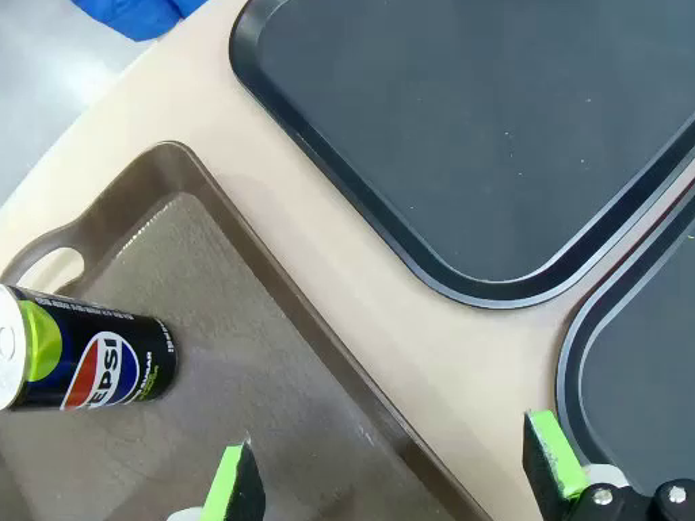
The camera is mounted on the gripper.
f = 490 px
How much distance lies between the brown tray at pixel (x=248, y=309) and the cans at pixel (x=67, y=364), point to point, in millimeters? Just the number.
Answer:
107
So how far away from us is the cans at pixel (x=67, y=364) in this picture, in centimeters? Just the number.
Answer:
17.0
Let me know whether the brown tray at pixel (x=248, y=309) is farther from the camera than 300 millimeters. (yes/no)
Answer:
no
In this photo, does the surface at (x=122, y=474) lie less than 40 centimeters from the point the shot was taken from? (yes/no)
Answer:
yes
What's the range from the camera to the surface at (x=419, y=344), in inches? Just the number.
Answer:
9.5
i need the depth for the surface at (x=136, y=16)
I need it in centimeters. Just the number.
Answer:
36.4
